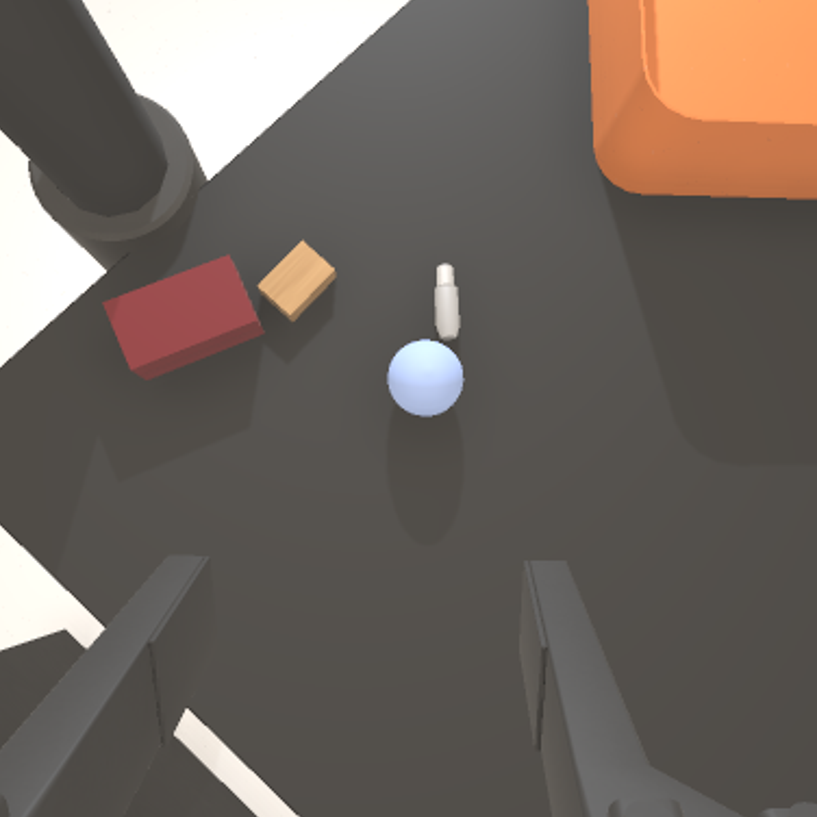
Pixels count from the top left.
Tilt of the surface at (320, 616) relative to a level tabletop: 0 deg
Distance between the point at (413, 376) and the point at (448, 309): 5.8 cm
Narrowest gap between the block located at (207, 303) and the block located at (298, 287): 0.7 cm
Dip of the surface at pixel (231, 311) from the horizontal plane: 0 deg
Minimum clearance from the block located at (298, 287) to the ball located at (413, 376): 6.1 cm
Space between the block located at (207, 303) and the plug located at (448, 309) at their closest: 10.1 cm
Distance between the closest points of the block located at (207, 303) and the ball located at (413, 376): 7.6 cm
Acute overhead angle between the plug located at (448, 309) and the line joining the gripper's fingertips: 86 deg
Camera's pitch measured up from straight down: 9 deg
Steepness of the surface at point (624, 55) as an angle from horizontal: 90 deg
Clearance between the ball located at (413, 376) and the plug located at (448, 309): 1.0 cm
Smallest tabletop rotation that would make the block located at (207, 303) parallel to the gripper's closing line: 25 deg
